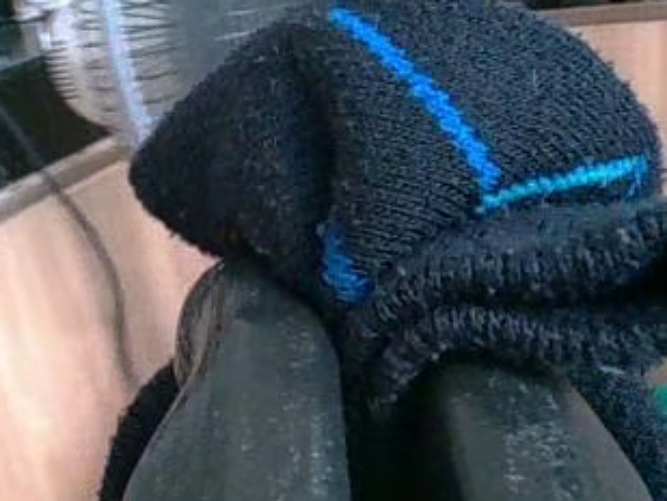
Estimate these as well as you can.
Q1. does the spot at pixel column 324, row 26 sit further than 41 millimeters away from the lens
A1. yes

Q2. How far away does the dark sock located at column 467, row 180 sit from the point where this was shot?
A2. around 73 millimeters

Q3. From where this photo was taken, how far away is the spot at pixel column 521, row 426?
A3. around 63 millimeters

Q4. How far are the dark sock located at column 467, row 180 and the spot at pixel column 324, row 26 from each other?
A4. around 20 millimeters

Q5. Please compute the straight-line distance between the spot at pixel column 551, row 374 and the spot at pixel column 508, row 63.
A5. around 29 millimeters

